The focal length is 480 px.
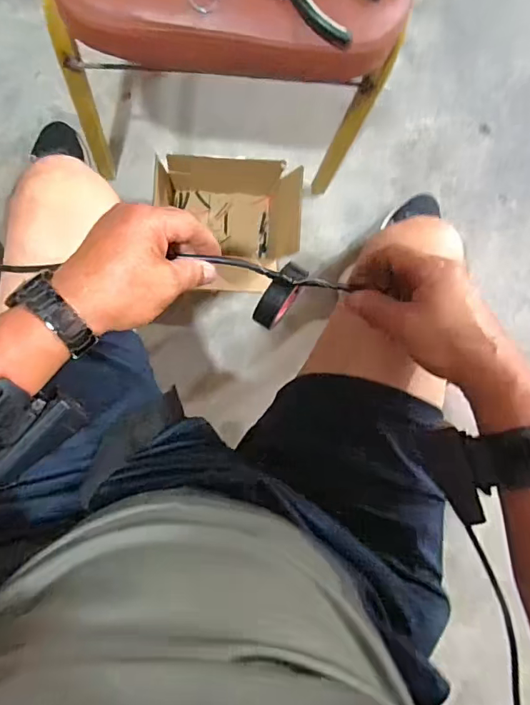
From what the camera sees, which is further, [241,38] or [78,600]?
[241,38]

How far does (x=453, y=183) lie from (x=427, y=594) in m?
0.760

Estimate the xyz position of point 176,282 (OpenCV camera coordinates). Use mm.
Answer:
(-63, -51, 334)

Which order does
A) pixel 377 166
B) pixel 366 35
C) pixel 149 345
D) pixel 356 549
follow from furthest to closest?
pixel 377 166 → pixel 149 345 → pixel 366 35 → pixel 356 549

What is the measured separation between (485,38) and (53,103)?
0.855 meters

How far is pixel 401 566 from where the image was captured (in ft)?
1.415

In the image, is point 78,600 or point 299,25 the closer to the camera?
point 78,600

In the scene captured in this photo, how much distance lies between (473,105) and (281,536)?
950 millimetres

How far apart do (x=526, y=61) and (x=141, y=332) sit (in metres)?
0.911

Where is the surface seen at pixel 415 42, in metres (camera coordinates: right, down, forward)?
(0.304, -0.633, 0.952)

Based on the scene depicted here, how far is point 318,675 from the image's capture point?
24.8 cm

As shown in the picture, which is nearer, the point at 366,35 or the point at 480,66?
the point at 366,35

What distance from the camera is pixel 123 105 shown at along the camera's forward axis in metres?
0.861

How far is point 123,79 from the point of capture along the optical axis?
0.858m

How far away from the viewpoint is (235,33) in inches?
17.70

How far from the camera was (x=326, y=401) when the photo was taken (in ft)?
1.620

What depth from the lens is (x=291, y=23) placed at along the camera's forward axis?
0.451 metres

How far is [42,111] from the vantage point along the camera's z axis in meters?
0.838

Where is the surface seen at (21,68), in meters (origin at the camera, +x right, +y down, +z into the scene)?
(-0.431, -0.503, 0.778)

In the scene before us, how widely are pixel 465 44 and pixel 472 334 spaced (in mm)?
882

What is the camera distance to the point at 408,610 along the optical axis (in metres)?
0.419

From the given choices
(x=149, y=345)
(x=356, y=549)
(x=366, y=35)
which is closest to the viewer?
(x=356, y=549)

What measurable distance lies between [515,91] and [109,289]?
99.6 centimetres
